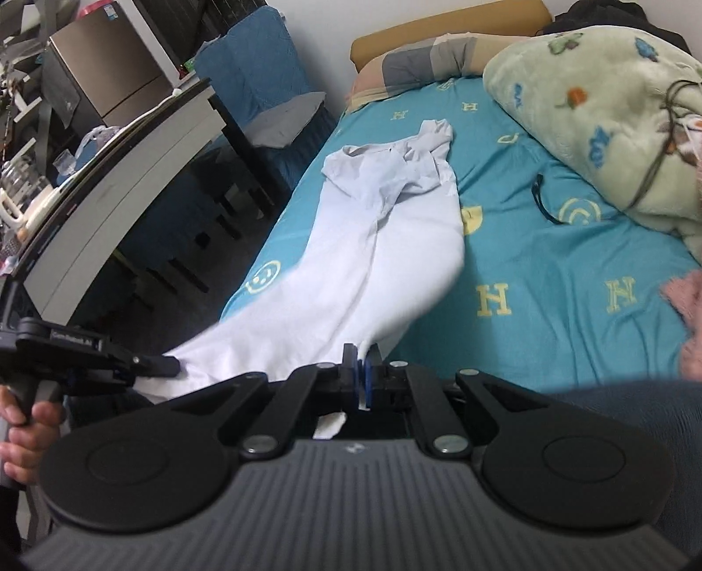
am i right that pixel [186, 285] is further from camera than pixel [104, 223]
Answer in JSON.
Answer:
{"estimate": true}
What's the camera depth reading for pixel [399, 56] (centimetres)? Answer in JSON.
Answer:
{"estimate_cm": 88.8}
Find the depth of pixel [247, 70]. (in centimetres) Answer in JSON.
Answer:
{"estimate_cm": 129.3}
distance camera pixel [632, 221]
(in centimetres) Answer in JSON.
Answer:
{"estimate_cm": 32.9}
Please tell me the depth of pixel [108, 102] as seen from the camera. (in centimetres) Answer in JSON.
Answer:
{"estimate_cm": 129.6}
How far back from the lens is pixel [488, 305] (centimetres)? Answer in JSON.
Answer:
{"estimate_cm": 36.3}
